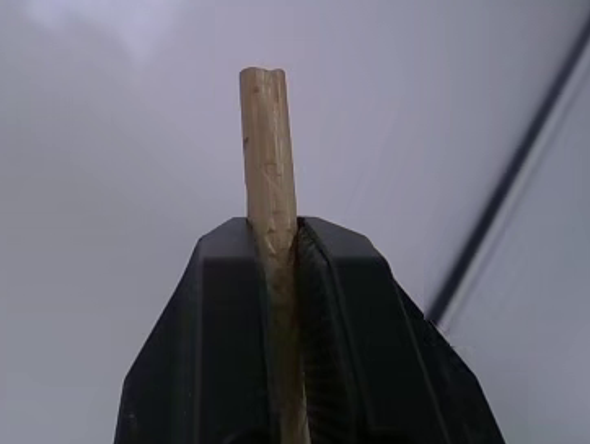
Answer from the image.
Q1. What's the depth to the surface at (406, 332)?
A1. About 73 mm.

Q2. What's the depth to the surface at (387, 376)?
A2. About 68 mm.

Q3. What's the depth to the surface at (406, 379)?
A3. About 68 mm.

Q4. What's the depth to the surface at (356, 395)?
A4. About 66 mm.

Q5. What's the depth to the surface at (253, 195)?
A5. About 99 mm.

